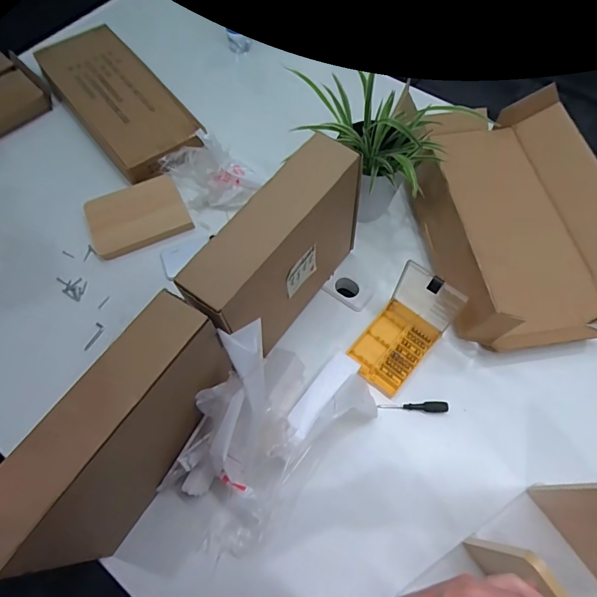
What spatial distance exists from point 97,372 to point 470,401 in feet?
1.92

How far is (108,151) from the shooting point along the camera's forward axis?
0.88m

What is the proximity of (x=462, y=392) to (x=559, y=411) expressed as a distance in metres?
0.16

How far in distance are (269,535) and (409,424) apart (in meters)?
0.28

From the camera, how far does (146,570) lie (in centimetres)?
64.5

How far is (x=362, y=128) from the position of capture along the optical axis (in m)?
0.78

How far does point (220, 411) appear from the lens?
58.3 centimetres

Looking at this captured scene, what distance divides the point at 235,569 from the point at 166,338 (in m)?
0.40

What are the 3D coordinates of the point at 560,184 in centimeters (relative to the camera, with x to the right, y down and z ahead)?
(55.2, -24.0, 86.6)

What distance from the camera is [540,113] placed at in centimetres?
93.7

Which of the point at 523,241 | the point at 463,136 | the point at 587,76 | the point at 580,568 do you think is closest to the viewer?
the point at 580,568

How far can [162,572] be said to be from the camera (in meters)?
0.64

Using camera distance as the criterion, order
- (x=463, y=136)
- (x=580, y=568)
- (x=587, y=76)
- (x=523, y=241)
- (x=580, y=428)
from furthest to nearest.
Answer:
(x=587, y=76) > (x=463, y=136) > (x=523, y=241) > (x=580, y=428) > (x=580, y=568)

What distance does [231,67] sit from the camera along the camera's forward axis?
105.3cm

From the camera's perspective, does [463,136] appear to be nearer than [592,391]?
No

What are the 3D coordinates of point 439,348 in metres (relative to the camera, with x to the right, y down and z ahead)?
(0.259, 0.091, 0.756)

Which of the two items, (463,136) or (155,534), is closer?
(155,534)

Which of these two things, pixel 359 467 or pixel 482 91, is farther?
pixel 482 91

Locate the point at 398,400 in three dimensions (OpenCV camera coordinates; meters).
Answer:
(0.174, 0.175, 0.711)

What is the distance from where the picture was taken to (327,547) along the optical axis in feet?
2.10

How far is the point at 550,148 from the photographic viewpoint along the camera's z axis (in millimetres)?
905

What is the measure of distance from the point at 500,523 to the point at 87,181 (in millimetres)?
1209

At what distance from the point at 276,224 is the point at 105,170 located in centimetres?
85.3
